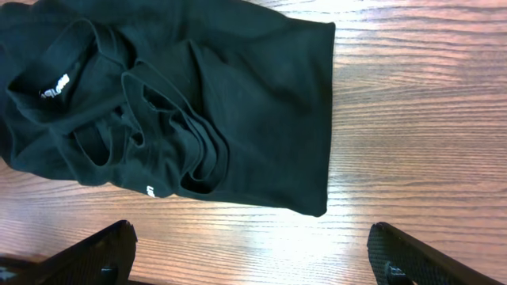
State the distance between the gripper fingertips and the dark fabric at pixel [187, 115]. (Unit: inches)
Approximately 6.2 inches.
